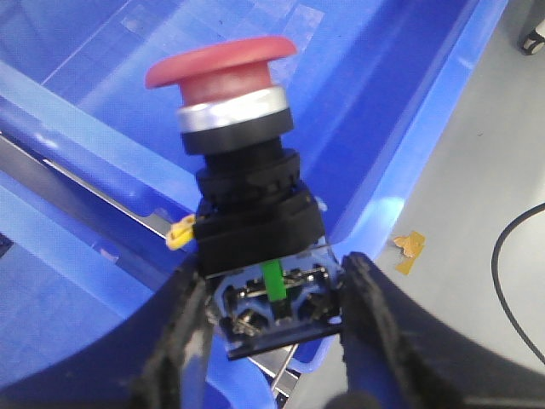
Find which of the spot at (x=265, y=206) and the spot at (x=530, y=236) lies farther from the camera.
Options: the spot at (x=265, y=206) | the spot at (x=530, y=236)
the spot at (x=530, y=236)
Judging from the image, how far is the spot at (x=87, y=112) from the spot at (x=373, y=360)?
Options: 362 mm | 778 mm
362 mm
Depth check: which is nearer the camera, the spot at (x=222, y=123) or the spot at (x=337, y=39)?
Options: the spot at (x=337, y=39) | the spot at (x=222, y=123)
the spot at (x=222, y=123)
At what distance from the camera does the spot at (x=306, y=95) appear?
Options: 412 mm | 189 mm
412 mm
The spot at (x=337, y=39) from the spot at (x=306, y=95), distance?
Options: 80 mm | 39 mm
80 mm
